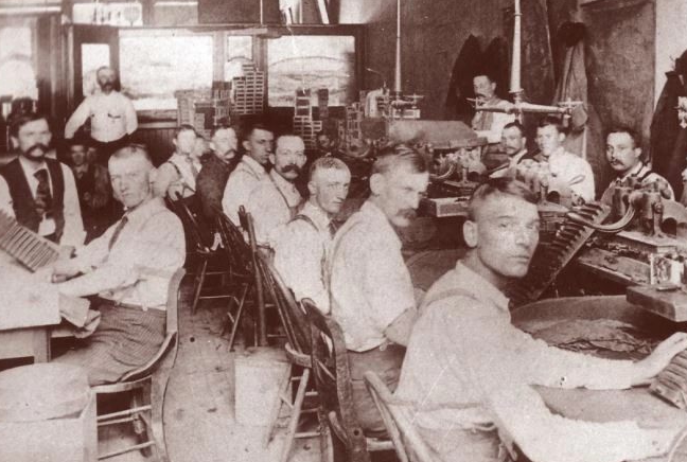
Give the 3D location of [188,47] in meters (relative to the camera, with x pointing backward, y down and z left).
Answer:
(-6.55, -1.28, 1.08)

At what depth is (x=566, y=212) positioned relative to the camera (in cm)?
345

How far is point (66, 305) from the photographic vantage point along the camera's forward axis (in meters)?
3.48

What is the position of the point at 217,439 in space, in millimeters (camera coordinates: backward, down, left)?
(-4078, 912, 550)

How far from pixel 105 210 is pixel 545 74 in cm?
235

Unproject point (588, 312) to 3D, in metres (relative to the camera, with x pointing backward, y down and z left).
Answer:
(-2.99, 0.26, -0.80)

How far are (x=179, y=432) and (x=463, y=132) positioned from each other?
99.1 inches

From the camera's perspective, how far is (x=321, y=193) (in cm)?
421

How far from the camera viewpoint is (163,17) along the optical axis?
7000 mm

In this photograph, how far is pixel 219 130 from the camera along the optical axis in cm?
648

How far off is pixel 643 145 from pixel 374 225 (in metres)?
1.32

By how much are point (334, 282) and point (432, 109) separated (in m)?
3.24

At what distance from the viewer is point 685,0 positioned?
11.8 ft

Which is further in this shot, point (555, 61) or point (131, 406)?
point (555, 61)

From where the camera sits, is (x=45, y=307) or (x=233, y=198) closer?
(x=45, y=307)

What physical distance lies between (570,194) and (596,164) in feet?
0.98

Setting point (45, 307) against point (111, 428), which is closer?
point (45, 307)

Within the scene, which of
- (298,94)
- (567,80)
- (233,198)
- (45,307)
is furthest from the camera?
(298,94)

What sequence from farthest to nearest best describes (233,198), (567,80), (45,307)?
(233,198)
(567,80)
(45,307)

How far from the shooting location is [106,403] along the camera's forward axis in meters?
4.50

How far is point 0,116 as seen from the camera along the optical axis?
3985 millimetres

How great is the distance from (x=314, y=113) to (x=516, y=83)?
3999 mm

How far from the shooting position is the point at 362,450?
9.27ft
